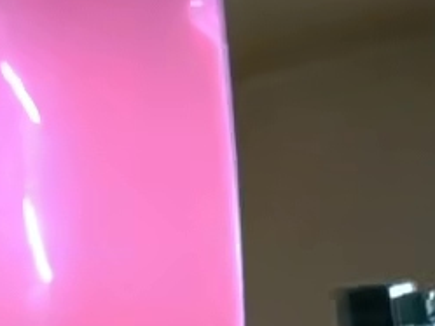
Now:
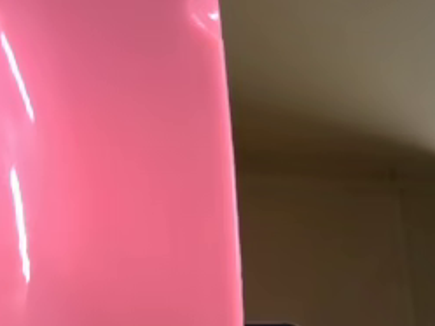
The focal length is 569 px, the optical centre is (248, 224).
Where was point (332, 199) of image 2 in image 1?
[416, 57]
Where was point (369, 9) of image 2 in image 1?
out of view
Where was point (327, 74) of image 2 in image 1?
out of view
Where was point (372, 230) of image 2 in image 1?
out of view
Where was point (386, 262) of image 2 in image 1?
out of view
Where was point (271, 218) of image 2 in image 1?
[361, 94]
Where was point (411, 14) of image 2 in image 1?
out of view
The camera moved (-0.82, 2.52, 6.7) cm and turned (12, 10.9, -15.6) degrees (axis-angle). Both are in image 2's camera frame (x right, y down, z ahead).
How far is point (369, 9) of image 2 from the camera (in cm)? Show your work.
Same point in image 1: out of view, so can't triangulate
Depth ≈ 63.1 cm
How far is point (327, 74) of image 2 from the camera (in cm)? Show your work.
Same point in image 1: out of view, so can't triangulate
Depth ≈ 72.4 cm
